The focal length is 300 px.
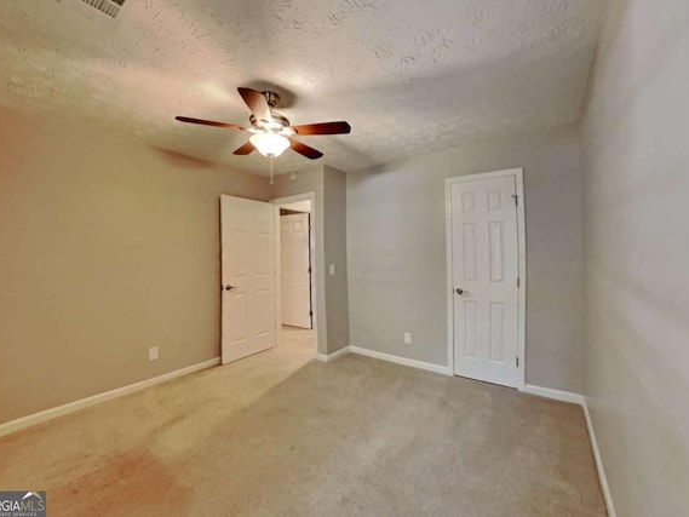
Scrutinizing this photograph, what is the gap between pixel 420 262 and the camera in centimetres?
332

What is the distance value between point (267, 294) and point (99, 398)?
1.93m

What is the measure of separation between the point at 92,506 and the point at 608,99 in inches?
130

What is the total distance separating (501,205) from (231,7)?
254 centimetres

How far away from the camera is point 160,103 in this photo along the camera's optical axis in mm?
2262

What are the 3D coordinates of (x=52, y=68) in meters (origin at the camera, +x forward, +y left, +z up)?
(1.88, 1.76, 1.15)

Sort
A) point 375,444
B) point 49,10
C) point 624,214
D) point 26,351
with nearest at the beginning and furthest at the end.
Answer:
point 624,214, point 49,10, point 375,444, point 26,351

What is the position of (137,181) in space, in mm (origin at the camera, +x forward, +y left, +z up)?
(2997, 2016, 756)

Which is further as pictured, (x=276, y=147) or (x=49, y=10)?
(x=276, y=147)

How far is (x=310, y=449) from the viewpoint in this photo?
6.60 feet

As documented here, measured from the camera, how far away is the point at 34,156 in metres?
2.44

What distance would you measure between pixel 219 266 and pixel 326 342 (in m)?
1.58

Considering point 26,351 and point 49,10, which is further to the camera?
point 26,351

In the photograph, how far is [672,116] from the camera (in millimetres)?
710

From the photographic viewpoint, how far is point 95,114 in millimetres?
2472

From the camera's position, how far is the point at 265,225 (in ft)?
13.5

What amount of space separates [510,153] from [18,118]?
4080 millimetres

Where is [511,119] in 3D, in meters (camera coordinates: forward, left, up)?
(2.45, -1.41, 1.17)

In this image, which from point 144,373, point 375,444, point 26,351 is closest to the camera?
point 375,444

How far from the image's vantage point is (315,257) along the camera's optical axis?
3.69 meters

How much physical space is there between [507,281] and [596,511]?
1713 mm

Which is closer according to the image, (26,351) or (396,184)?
(26,351)

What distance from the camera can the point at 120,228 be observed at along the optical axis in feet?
9.49
